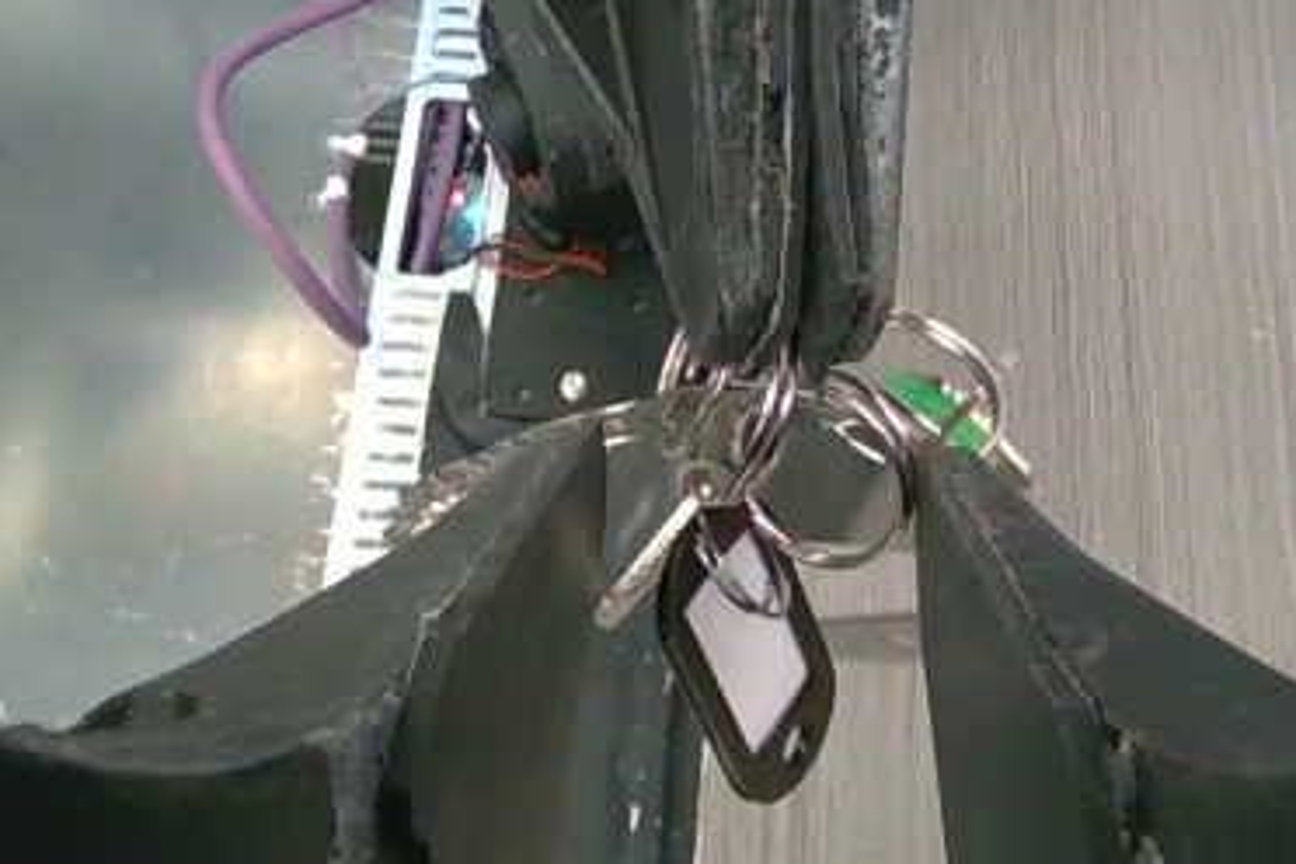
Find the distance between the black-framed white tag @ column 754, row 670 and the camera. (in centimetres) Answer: 16.0 cm
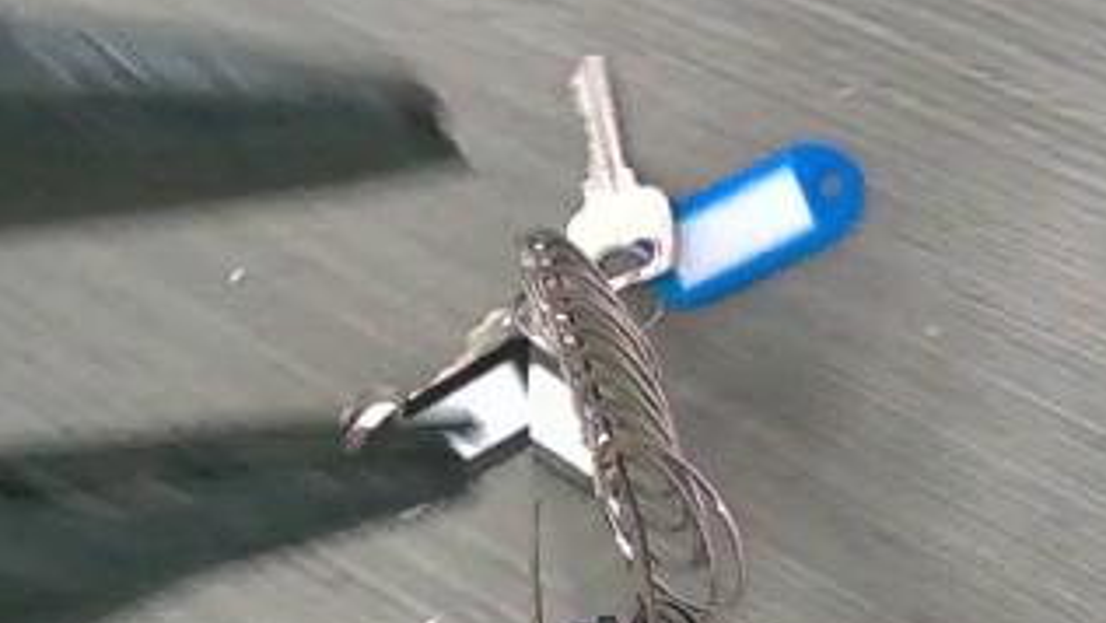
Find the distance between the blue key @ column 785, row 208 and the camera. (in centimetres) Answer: 27.0 cm
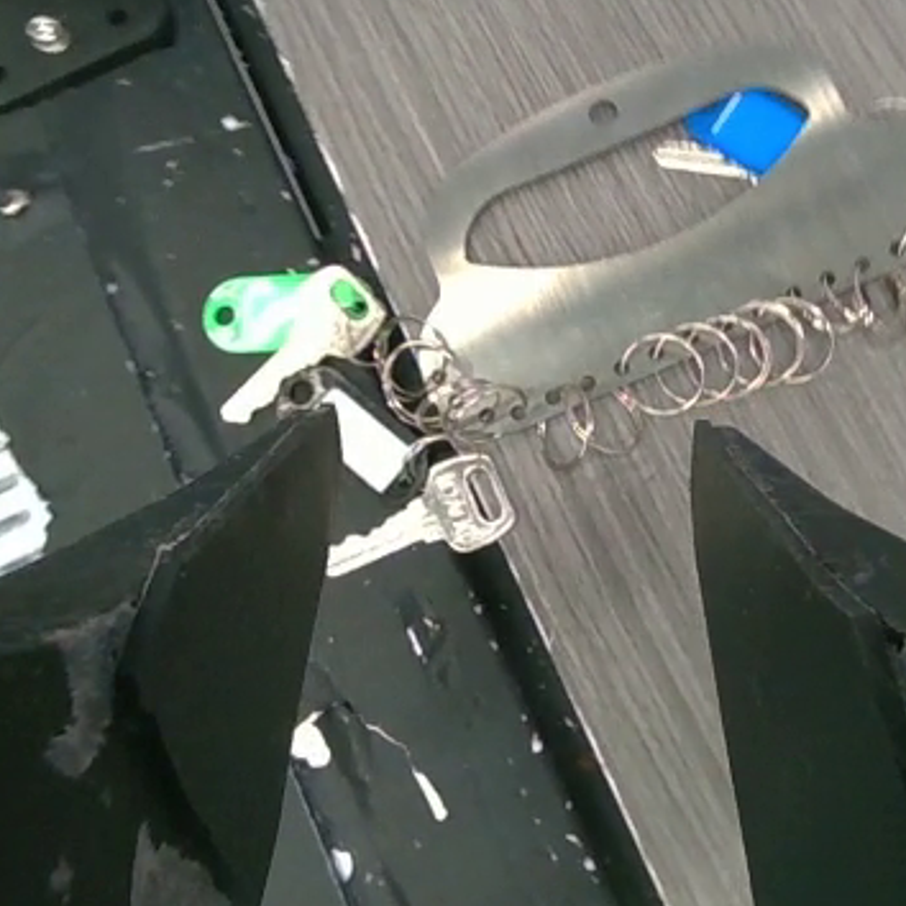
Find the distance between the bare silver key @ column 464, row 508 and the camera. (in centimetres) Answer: 26.7 cm
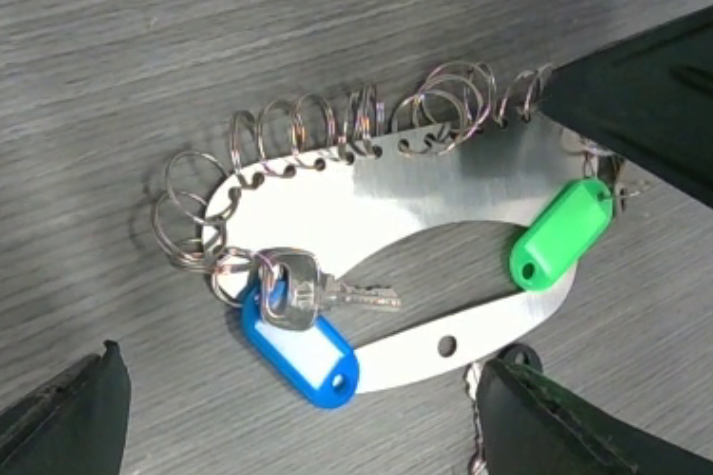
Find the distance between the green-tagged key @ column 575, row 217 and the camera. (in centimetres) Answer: 26.5 cm
